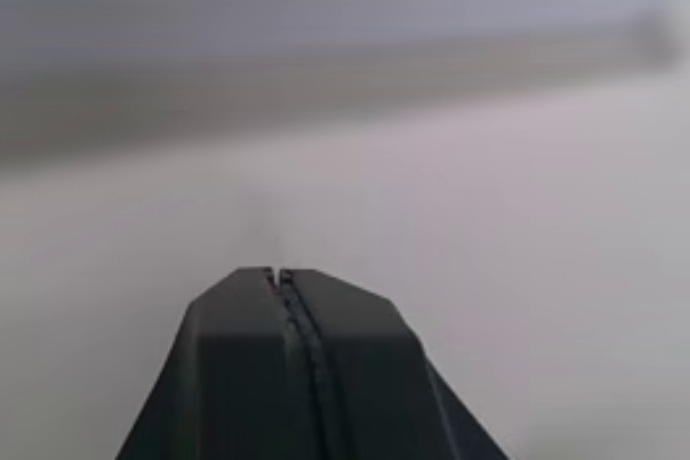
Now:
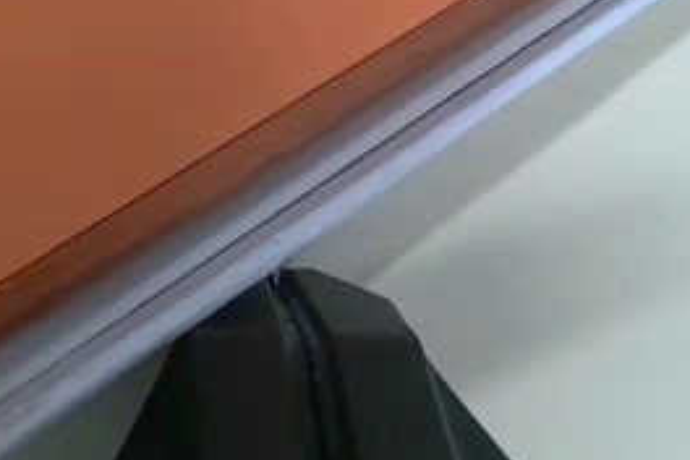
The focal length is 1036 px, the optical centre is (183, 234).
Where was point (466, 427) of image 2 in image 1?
on the gripper
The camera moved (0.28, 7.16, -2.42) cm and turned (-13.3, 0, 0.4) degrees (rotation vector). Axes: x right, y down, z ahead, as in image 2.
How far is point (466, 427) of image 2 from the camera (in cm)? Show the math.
In image 1: it moves with the camera, so can't triangulate
Depth ≈ 7.2 cm
